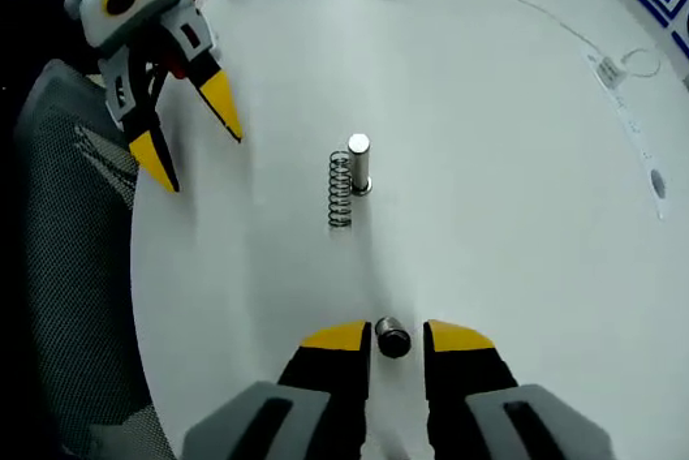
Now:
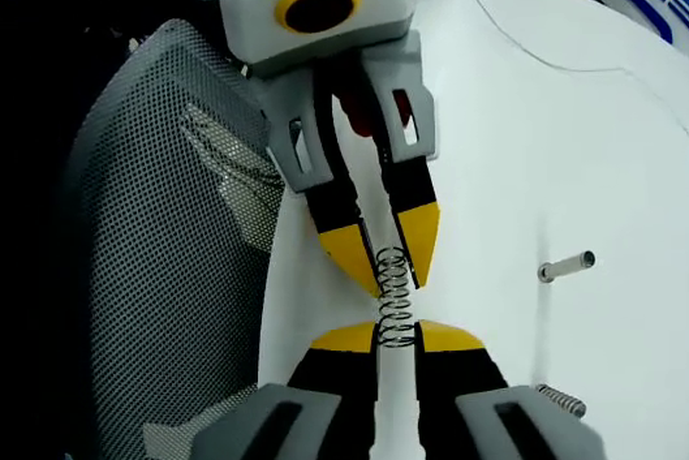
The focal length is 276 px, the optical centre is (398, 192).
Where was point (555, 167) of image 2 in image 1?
[364, 79]
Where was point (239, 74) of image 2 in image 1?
[97, 88]
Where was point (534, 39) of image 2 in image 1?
out of view
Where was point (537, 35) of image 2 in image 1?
out of view
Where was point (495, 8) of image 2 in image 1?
out of view
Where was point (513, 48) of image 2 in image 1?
out of view
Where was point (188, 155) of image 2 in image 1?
[70, 158]
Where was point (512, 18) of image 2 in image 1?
out of view
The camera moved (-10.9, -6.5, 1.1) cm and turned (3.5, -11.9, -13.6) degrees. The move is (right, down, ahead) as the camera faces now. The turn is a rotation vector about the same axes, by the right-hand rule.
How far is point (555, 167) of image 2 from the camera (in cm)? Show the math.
In image 1: (364, 79)
Lens distortion: too large to triangulate
Depth: about 23.4 cm
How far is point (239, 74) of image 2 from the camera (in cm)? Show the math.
In image 1: (97, 88)
Lens distortion: too large to triangulate
Depth: about 18.2 cm
